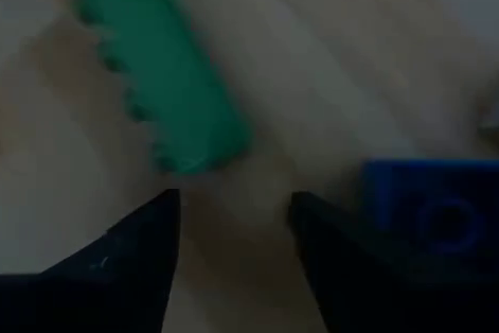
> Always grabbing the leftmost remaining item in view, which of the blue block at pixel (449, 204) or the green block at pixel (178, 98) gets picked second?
the blue block
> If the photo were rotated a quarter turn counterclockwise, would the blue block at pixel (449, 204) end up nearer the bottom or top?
top
